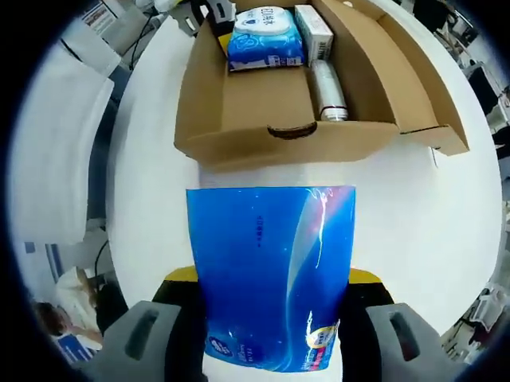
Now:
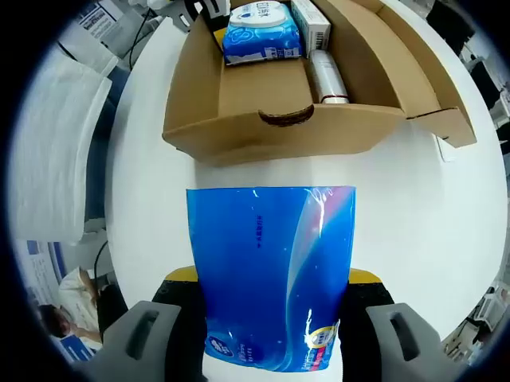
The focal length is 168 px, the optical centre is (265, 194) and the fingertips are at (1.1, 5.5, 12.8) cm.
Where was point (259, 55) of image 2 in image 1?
[262, 62]
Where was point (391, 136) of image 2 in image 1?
[387, 146]
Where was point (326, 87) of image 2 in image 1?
[326, 98]
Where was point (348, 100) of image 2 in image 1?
[347, 111]
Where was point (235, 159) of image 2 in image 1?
[240, 164]
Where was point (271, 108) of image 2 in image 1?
[273, 118]
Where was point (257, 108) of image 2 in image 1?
[264, 122]
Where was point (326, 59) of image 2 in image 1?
[327, 69]
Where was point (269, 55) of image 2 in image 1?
[272, 63]
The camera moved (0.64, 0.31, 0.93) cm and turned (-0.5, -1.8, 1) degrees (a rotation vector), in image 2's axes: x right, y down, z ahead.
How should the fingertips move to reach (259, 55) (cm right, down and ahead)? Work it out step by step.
Same point in image 1: (262, 62)
Lens distortion: too large to triangulate
Depth ~ 16.0 cm
Right of the camera ~ -0.8 cm
Down from the camera ~ -17.8 cm
Offset = (right, down, depth) - fingertips = (-0.8, -17.8, 16.0) - (1.1, 5.5, 12.8) = (-1.9, -23.3, 3.2) cm
Between the fingers? no
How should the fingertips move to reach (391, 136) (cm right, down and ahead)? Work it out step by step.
Same point in image 1: (387, 146)
Lens distortion: too large to triangulate
Depth ~ 15.5 cm
Right of the camera ~ 15.4 cm
Down from the camera ~ -7.1 cm
Offset = (right, down, depth) - fingertips = (15.4, -7.1, 15.5) - (1.1, 5.5, 12.8) = (14.3, -12.6, 2.7) cm
Between the fingers? no
